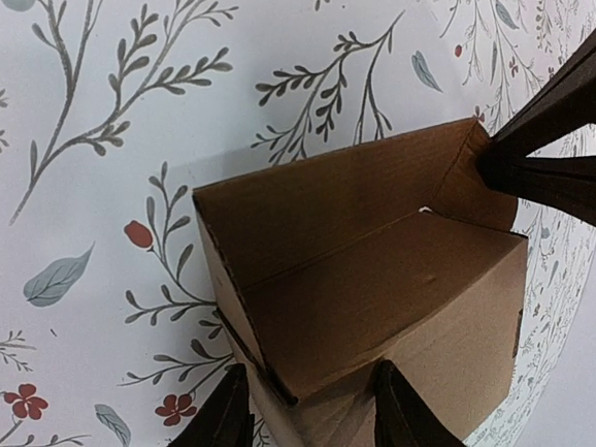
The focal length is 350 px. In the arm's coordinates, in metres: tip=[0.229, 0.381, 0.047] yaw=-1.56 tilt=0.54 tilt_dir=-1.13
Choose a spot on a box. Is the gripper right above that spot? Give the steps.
Box: at (361, 255)
Spot straight below the gripper: (310, 378)
Offset right in the picture ≈ 0.037 m
Offset up in the picture ≈ 0.022 m
Picture right, in the arm's axes = (cos(yaw), sin(yaw)) = (cos(-1.56), sin(-1.56)) = (0.011, -1.000)
Picture up, in the arm's axes = (-sin(yaw), cos(yaw)) = (1.000, 0.011)
Move = offset right · picture right + offset up · picture up = 0.037 · (0.011, -1.000) + 0.022 · (1.000, 0.011) = (0.022, -0.037) m
New position = tip + move = (0.229, 0.381) + (0.022, -0.037) = (0.251, 0.344) m
Length of the move = √(0.022² + (-0.037)²) = 0.043 m
Lined up (within 0.02 m)? 0.043 ≥ 0.02, so no
